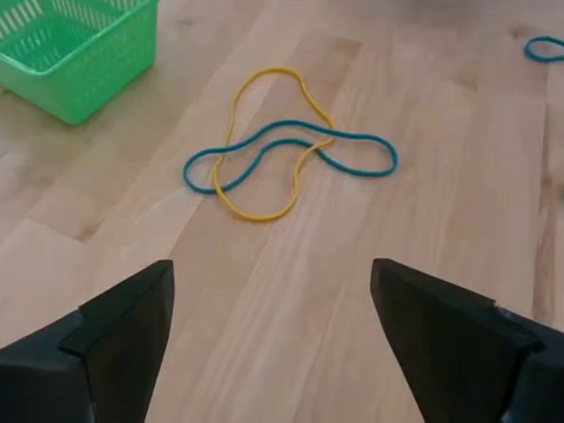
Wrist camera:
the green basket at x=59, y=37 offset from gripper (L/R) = 16.3 centimetres to the left
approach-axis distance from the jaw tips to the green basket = 26.2 centimetres
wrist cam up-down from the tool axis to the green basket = 8.9 centimetres up
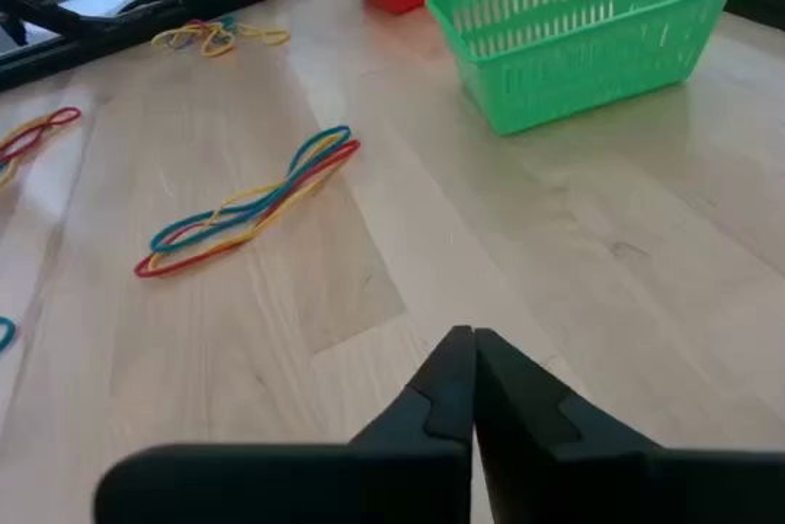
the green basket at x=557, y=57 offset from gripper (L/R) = 5.5 centimetres to the right
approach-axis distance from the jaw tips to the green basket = 17.6 centimetres
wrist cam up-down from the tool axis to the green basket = 7.1 centimetres up
